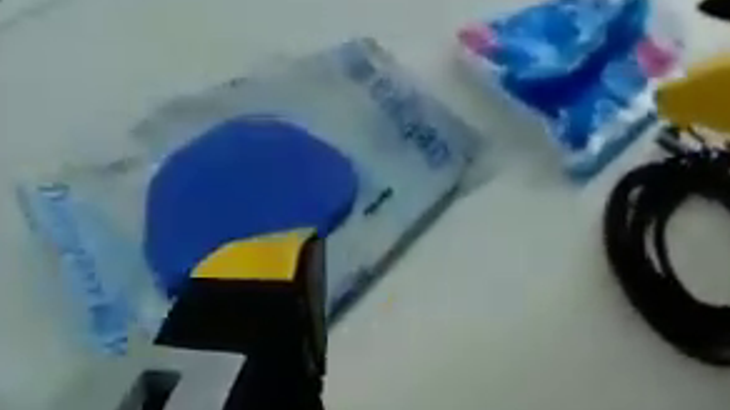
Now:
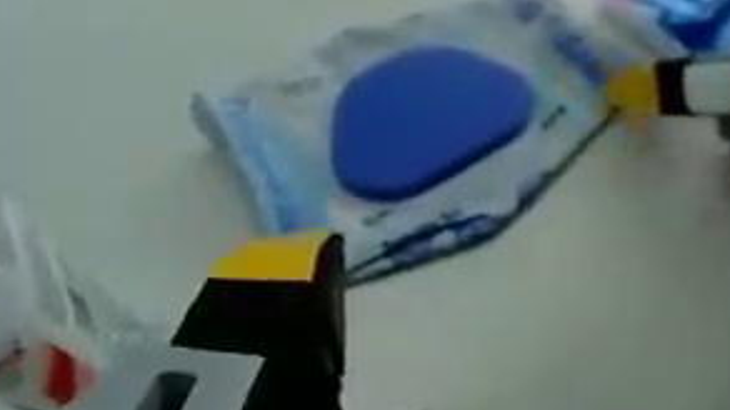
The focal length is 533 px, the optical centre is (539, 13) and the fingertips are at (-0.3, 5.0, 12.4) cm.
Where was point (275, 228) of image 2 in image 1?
[89, 329]
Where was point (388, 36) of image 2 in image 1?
[210, 106]
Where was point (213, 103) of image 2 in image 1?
[32, 194]
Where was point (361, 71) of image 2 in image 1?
[178, 149]
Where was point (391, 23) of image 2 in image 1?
[213, 91]
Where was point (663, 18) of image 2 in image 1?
[511, 74]
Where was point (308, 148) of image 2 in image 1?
[126, 239]
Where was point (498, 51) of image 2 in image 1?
[321, 122]
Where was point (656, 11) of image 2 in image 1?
[505, 65]
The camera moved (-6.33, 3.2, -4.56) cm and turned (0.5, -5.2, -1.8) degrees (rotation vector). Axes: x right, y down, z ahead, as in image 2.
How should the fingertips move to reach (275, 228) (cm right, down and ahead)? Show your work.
Same point in image 1: (89, 329)
Lens distortion: too large to triangulate
Depth ≈ 18.4 cm
Right of the camera ≈ -10.7 cm
Down from the camera ≈ 8.7 cm
From the fingertips = (right, down, depth) − fingertips = (-10.7, 8.7, 18.4) − (-0.3, 5.0, 12.4) = (-10.4, 3.7, 6.0) cm
Is that point where the fingertips would close? no
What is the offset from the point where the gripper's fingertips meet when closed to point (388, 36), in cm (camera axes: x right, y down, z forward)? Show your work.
Same point in image 1: (210, 106)
Lens distortion: too large to triangulate
Depth ≈ 28.9 cm
Right of the camera ≈ -8.4 cm
Down from the camera ≈ 1.2 cm
From the fingertips = (right, down, depth) − fingertips = (-8.4, 1.2, 28.9) − (-0.3, 5.0, 12.4) = (-8.1, -3.8, 16.5) cm
Is that point where the fingertips would close? no
